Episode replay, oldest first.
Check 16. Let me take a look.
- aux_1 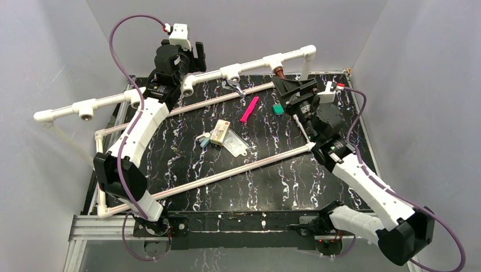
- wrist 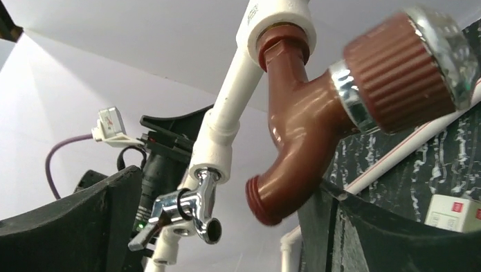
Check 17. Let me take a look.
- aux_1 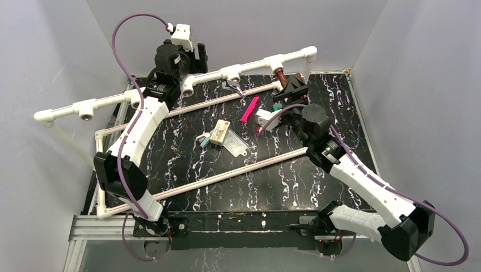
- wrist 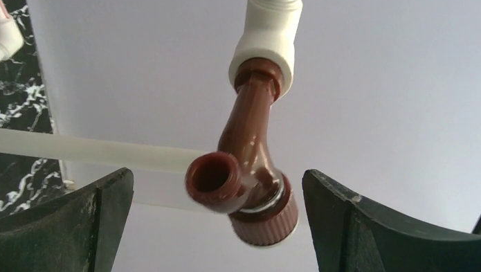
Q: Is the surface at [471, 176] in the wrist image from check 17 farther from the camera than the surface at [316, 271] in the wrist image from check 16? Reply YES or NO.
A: YES.
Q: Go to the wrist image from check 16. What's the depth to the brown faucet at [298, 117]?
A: 0.111 m.
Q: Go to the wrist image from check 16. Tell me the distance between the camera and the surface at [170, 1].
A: 0.656 m.
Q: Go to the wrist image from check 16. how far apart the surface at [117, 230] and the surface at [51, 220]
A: 0.040 m.
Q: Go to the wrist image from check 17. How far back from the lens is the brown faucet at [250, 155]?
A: 0.130 m.
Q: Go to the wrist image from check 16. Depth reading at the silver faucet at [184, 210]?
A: 0.249 m.
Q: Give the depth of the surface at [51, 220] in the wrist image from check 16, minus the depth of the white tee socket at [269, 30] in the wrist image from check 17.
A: -0.100 m.
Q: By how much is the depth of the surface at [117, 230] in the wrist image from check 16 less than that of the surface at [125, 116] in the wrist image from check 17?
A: 0.511 m.
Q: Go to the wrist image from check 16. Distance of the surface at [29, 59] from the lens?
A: 0.851 m.
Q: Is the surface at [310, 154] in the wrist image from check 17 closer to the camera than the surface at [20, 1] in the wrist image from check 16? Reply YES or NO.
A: YES.
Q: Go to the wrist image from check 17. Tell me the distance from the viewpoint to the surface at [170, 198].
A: 0.720 m.
